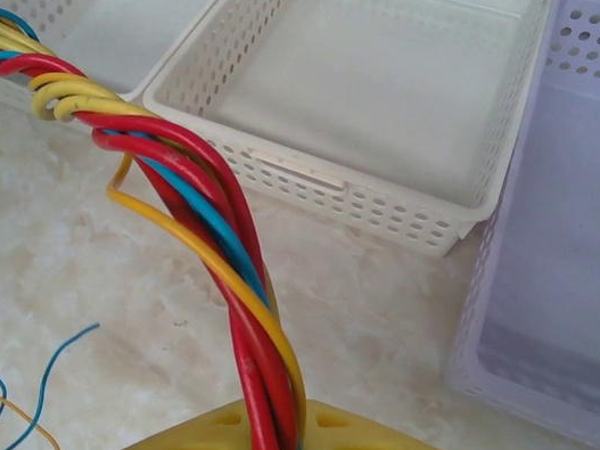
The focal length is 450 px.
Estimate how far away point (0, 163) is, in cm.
40.7
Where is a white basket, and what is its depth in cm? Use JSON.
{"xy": [359, 98], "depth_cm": 41.9}
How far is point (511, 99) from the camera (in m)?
0.335
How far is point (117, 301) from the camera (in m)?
0.341
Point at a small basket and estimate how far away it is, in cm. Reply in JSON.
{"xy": [548, 349], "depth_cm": 30.9}
